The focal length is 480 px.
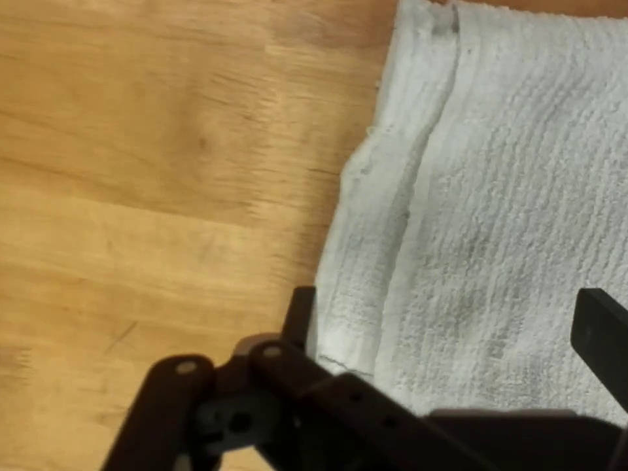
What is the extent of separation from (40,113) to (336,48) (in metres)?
0.126

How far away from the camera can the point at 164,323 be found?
235 mm

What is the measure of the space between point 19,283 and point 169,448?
189 millimetres

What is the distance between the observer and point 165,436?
8.9cm

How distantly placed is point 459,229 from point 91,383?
0.640 ft

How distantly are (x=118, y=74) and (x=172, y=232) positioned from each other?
0.068 metres

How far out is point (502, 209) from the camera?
189 millimetres

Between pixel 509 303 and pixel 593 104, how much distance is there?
8.6cm

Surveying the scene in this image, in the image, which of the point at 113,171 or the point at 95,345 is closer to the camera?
the point at 113,171

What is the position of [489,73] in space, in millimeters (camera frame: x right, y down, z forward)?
(66, -61, 177)

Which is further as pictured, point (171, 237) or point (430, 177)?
point (171, 237)

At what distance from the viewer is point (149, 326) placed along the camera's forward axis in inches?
9.32

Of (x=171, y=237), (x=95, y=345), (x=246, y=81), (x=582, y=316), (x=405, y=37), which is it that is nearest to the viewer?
(x=582, y=316)

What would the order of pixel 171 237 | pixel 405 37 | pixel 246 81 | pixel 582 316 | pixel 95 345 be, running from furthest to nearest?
1. pixel 95 345
2. pixel 171 237
3. pixel 246 81
4. pixel 405 37
5. pixel 582 316

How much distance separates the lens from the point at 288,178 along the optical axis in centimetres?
20.8

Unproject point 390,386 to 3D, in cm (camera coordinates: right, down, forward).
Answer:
(3.4, 6.8, 21.3)

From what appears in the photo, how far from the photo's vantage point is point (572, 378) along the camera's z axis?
200 millimetres

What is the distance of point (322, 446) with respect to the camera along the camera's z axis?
95mm

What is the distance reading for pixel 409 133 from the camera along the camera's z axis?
190 millimetres

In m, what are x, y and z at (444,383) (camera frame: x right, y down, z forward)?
(0.058, 0.066, 0.208)

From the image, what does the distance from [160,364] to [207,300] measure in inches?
4.69

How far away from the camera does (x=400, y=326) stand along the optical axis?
0.681ft

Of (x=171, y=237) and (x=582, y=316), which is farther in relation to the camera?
(x=171, y=237)
